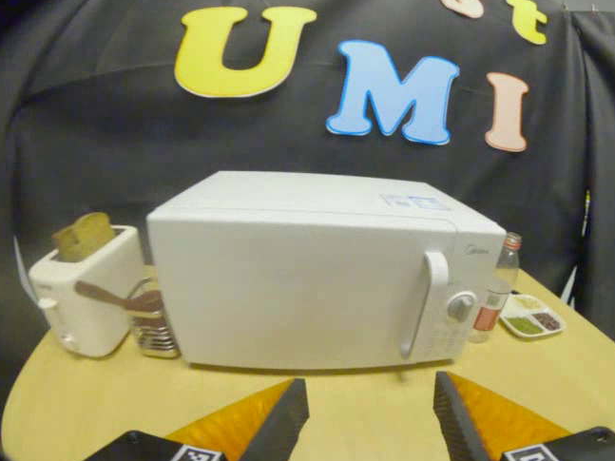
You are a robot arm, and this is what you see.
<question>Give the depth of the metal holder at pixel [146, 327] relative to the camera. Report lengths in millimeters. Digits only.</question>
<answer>379</answer>
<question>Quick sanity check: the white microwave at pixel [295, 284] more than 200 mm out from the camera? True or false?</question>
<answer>true</answer>
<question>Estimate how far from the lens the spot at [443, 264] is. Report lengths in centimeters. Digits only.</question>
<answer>32.0</answer>
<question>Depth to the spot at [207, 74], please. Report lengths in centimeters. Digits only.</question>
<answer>63.7</answer>
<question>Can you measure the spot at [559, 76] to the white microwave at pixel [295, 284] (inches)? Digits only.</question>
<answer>49.8</answer>
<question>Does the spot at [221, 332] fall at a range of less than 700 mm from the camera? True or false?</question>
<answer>true</answer>
